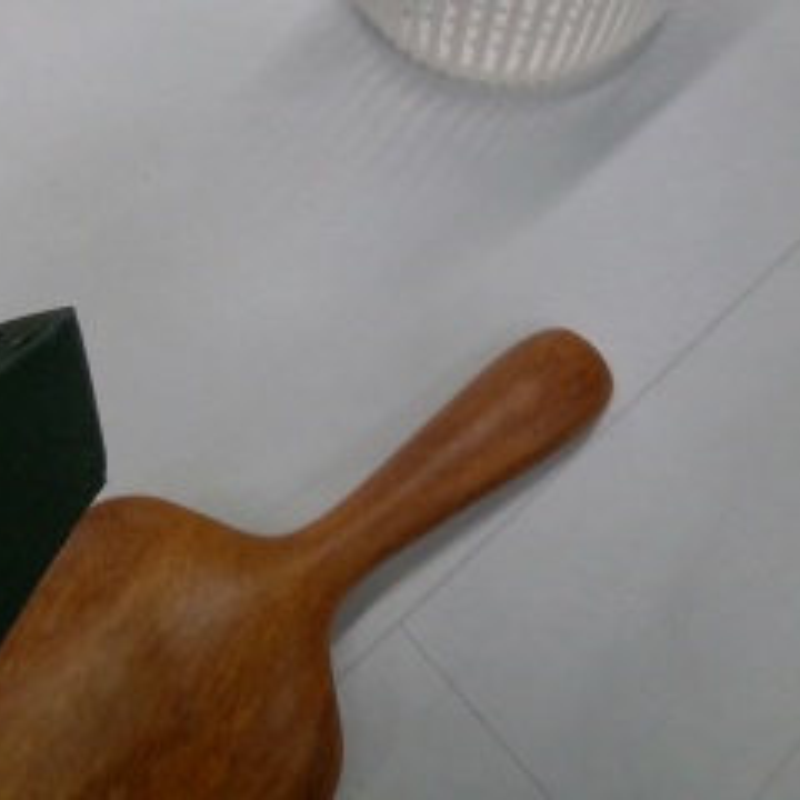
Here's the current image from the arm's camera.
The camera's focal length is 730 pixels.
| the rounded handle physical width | 2.1 cm |
